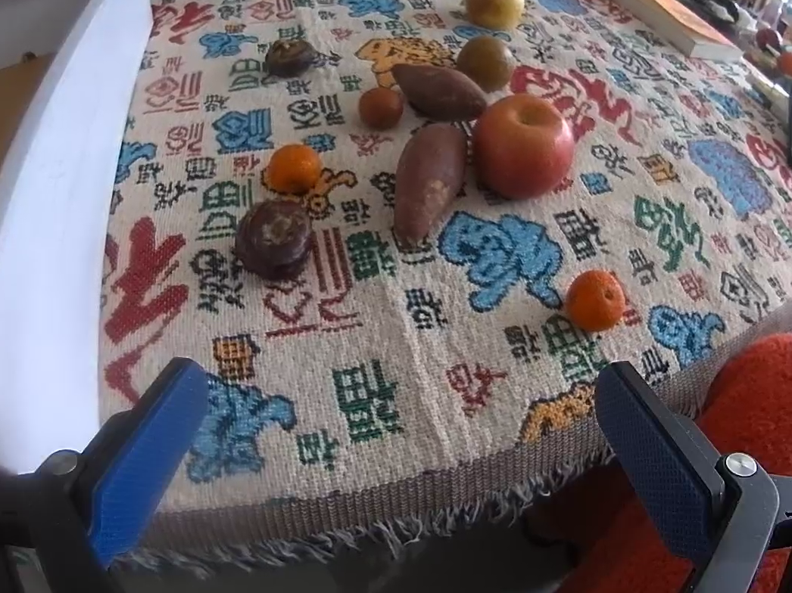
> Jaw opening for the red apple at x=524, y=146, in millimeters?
64 mm
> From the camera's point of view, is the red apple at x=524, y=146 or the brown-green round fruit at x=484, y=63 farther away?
the brown-green round fruit
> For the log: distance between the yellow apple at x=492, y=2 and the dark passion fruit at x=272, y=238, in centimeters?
35.7 cm
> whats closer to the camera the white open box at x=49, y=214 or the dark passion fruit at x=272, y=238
the white open box
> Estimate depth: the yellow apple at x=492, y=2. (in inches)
17.4 in
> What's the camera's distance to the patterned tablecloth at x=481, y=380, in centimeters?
21.8 cm
